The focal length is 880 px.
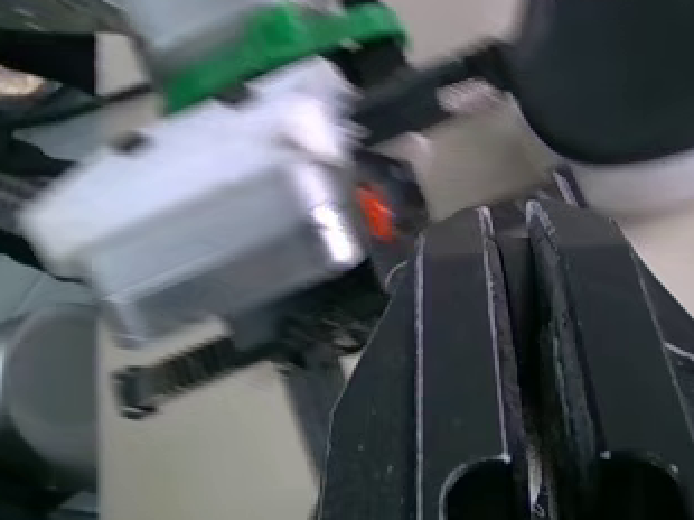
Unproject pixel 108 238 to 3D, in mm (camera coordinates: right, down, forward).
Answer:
(-37, -3, 141)

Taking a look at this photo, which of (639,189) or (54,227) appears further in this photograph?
(639,189)

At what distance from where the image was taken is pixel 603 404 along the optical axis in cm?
6.5

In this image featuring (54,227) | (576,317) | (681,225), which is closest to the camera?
(576,317)

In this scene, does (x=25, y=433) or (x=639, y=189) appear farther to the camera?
(x=25, y=433)

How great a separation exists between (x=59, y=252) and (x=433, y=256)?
0.262 feet

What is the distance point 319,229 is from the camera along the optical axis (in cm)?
14.5

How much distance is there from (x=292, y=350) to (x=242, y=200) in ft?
0.162

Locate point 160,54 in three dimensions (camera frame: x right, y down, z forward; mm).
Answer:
(-43, -47, 201)

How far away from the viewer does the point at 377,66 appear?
20.9cm

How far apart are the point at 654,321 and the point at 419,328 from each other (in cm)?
2.0

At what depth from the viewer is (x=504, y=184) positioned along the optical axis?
0.258m

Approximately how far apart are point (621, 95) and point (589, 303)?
0.179 meters

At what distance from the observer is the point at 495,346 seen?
0.230 feet

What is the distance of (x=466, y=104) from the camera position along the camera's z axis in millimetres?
189

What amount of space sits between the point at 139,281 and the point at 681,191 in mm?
151

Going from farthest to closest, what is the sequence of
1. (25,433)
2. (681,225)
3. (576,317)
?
(25,433), (681,225), (576,317)

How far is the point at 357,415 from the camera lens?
69mm

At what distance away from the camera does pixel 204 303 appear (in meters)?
0.149

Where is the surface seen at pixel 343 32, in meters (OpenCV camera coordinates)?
(-0.001, -0.053, 0.202)

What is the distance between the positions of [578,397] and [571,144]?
181 mm

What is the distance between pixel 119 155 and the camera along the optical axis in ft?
0.484
